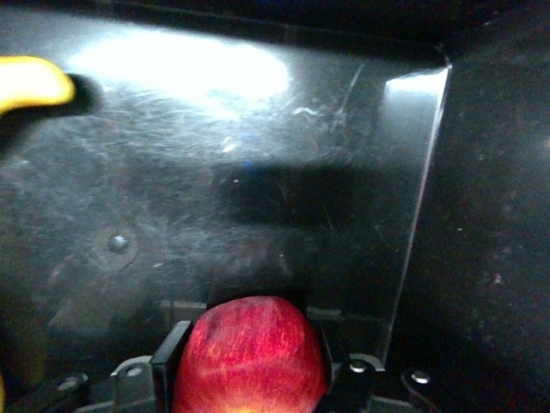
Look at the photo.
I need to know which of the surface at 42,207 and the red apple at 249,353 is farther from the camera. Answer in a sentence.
I'd go with the surface at 42,207.
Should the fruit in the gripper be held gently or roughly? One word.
Gently
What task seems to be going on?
Picking or placing fruit
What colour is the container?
The container is black.
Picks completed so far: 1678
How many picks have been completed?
1678 picks have been completed so far.
